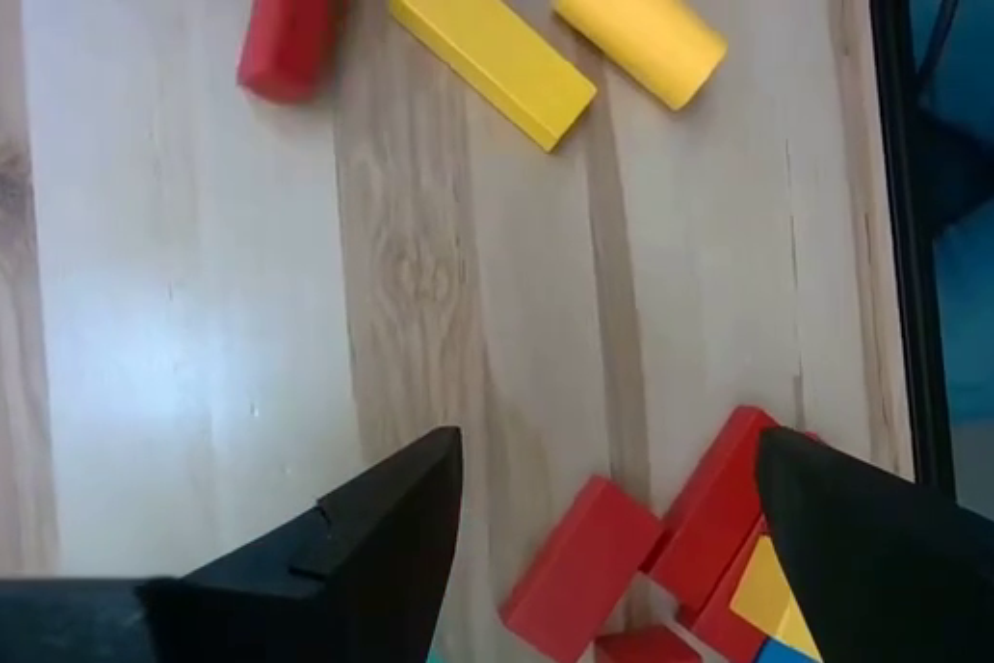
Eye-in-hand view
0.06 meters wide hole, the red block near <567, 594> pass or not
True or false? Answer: True.
